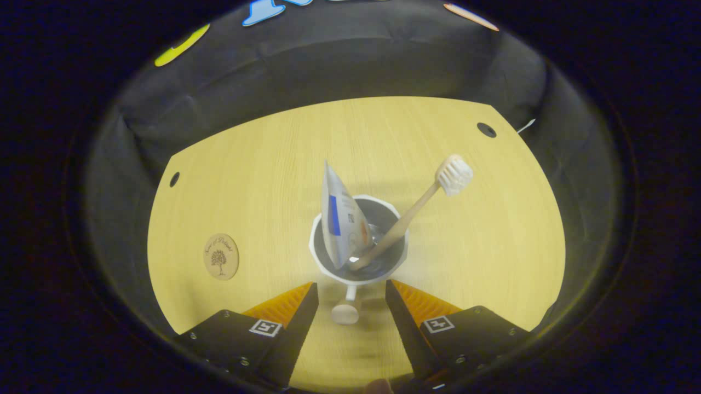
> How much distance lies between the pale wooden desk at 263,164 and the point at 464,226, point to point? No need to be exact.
The segment joining the pale wooden desk at 263,164 and the point at 464,226 has a length of 35 centimeters.
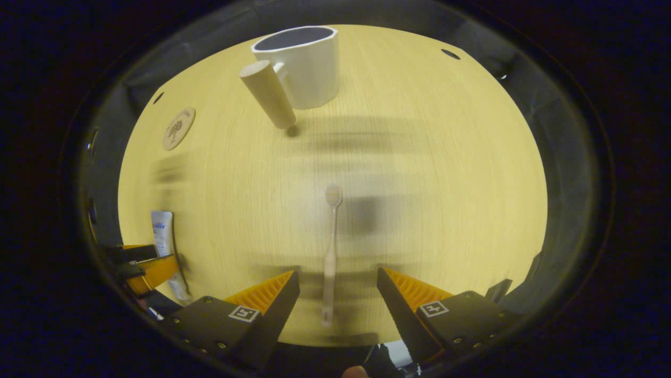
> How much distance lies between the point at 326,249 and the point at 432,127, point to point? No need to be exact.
The segment joining the point at 326,249 and the point at 432,127 has a length of 17 centimeters.
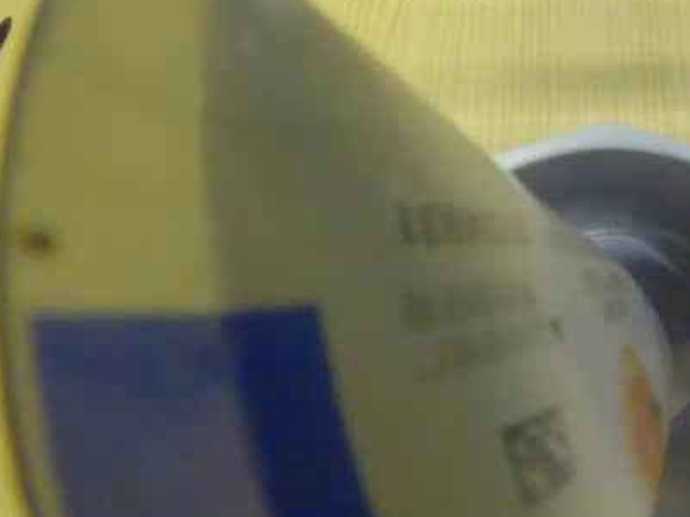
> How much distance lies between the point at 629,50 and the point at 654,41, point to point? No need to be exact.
The segment joining the point at 629,50 and the point at 654,41 has a length of 1 centimeter.
